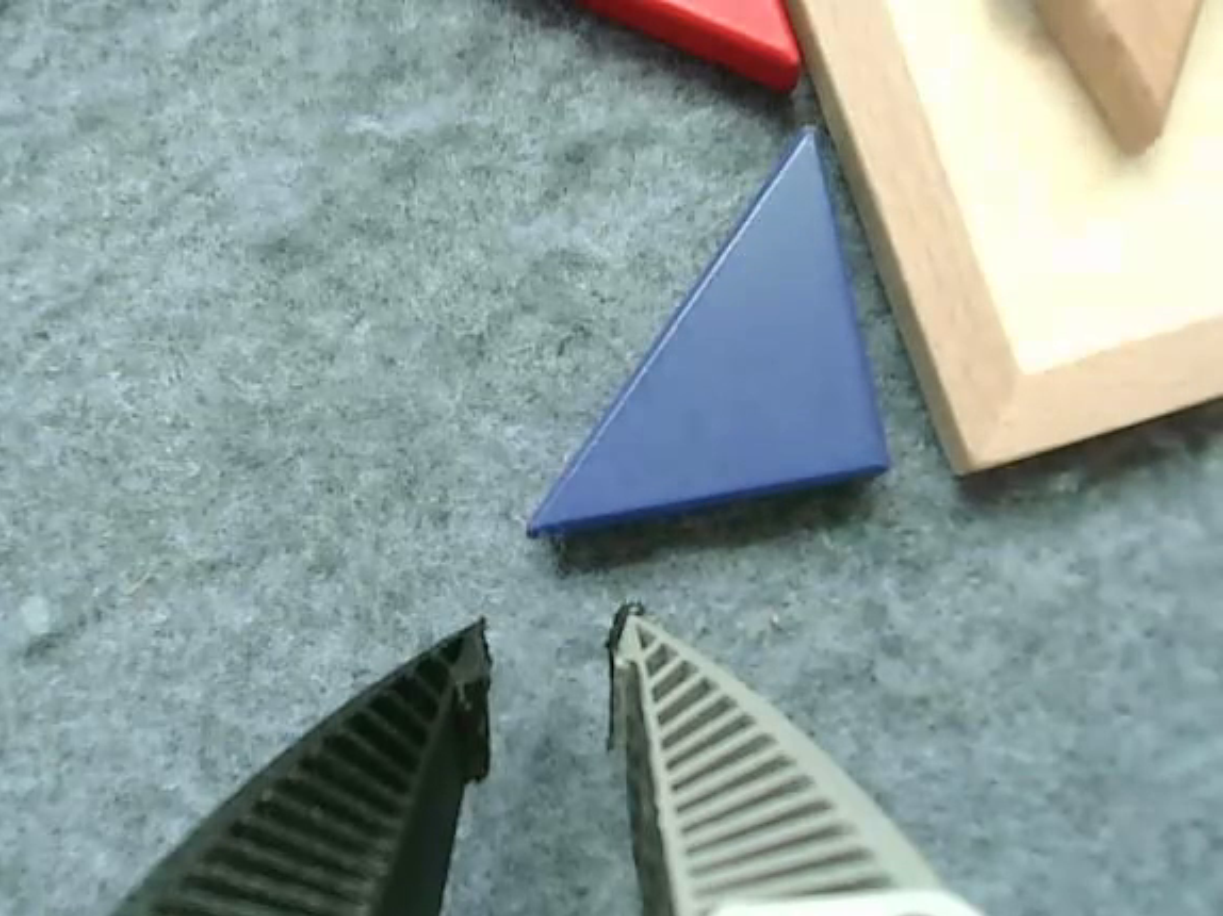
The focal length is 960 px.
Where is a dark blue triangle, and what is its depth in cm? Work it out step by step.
Pixel: (738, 382)
Endpoints: (664, 328), (872, 474)
Apparent span = √((872 − 664)² + (474 − 328)²) = 254 px
Physical span ≈ 3.3 cm
Distance = focal length × physical span / apparent span = 960 × 3.3 / 254 = 12.5 cm
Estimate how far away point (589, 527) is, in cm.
12.9
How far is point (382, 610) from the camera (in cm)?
14.0
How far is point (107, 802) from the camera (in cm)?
14.4
